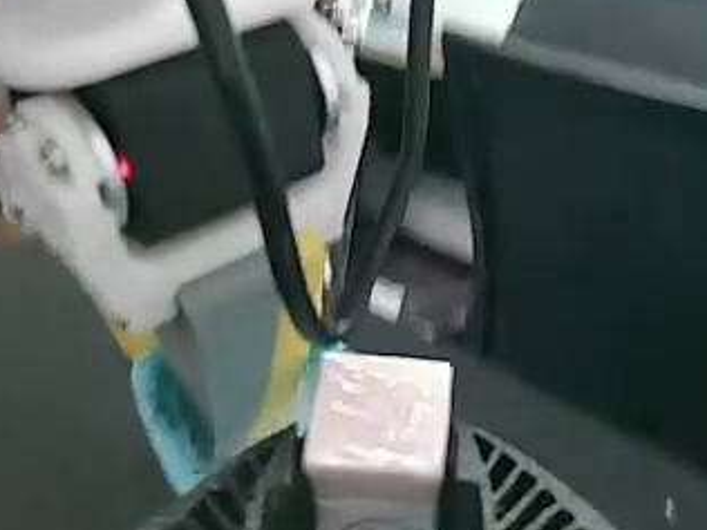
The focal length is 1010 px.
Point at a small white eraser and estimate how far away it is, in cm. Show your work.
Pixel: (374, 410)
Endpoints: (317, 504), (437, 515)
Span in the image = sqrt((437 - 317)**2 + (515 - 504)**2) = 121 px
Actual span ~ 1.5 cm
Distance from the camera = focal length * actual span / span in the image = 1010 * 1.5 / 121 = 12.5 cm
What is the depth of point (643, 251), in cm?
75.1
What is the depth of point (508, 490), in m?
0.12
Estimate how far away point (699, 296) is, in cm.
73.7
